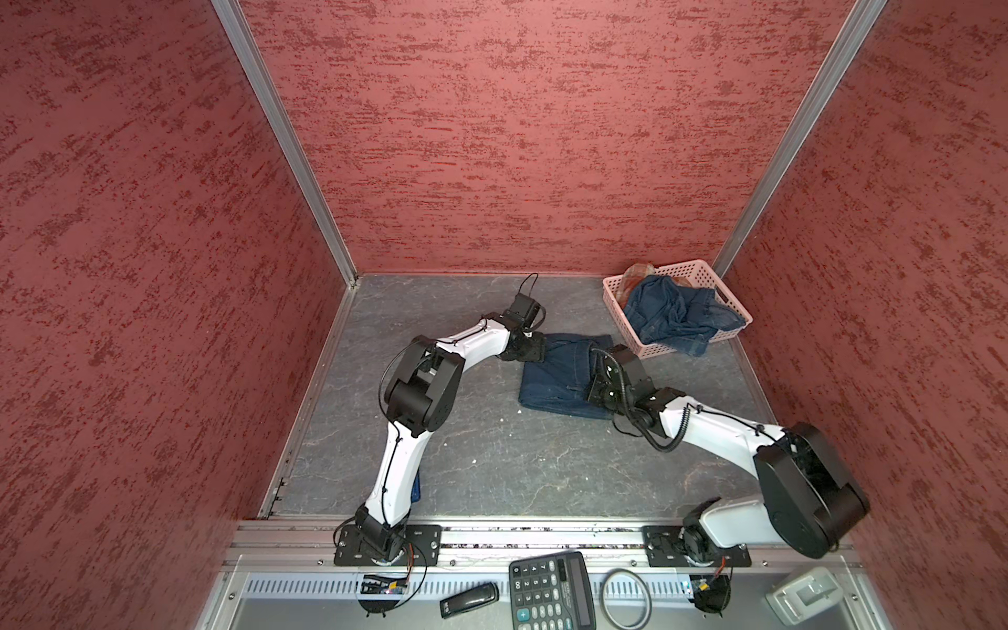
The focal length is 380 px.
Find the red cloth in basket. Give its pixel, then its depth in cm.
(637, 271), 111.0 cm
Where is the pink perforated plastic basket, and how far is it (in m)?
(701, 276), 1.189 m
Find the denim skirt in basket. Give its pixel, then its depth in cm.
(662, 310), 104.0 cm
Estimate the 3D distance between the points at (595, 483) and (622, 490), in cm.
6.0
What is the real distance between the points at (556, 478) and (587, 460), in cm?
8.4
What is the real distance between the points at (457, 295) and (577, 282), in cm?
39.0
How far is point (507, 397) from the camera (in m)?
0.968
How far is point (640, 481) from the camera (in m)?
0.843
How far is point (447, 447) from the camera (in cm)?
88.1
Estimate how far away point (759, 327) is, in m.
1.060
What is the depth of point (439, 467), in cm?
85.3
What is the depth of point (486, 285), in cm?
121.9
